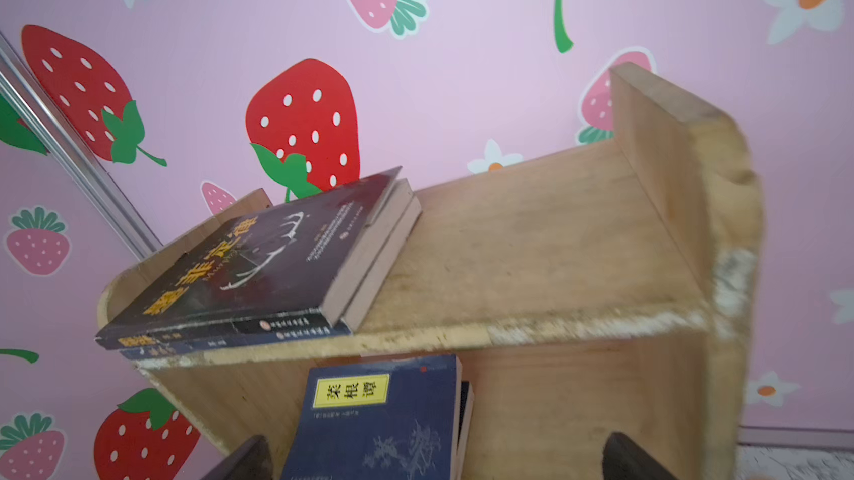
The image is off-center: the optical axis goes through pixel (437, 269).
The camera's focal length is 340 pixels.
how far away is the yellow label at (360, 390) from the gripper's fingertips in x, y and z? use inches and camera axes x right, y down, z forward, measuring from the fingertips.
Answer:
(-3.4, 3.2, 11.3)
